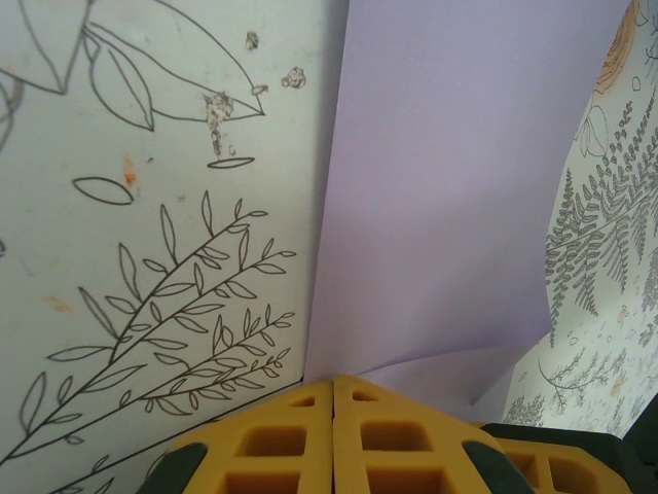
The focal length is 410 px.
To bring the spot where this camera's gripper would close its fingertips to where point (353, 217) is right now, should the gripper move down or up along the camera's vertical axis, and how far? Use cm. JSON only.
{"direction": "up", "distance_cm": 4.1}

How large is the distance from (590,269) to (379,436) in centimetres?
14.7

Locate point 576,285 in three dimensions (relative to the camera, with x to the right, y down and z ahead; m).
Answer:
(0.105, 0.016, 0.167)

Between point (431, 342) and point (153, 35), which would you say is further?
point (431, 342)

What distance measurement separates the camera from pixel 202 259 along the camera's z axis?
0.219 ft

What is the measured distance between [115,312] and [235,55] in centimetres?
4.3

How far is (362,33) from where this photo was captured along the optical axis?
0.07 metres

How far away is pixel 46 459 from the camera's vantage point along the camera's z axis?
0.199 feet

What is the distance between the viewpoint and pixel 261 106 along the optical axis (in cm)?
6.6

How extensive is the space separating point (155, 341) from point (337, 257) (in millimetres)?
38

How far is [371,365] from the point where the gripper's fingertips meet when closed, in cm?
1.3

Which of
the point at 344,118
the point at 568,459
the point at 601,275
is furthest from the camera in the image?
the point at 601,275

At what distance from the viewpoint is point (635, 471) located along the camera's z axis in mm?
102

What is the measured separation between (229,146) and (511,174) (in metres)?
0.08

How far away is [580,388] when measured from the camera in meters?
0.21

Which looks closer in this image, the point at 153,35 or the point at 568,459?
the point at 153,35

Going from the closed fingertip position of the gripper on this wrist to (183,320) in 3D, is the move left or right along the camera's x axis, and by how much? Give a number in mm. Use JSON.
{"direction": "left", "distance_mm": 26}

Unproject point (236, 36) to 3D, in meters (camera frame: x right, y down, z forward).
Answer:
(-0.013, -0.032, 0.060)

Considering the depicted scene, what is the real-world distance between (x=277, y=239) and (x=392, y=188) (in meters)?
0.03

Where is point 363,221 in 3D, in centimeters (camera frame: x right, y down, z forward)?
(0.8, -0.5, 8.5)

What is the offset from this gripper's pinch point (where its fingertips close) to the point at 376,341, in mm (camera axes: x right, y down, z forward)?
(11, -12, 5)

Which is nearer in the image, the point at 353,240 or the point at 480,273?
the point at 353,240

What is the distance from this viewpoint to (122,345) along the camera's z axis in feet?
0.21

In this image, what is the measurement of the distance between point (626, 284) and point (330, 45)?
215 millimetres

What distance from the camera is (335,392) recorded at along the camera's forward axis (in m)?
0.08

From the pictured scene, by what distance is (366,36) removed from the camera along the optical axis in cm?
7.3

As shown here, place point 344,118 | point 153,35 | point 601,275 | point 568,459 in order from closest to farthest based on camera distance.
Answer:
point 153,35, point 344,118, point 568,459, point 601,275
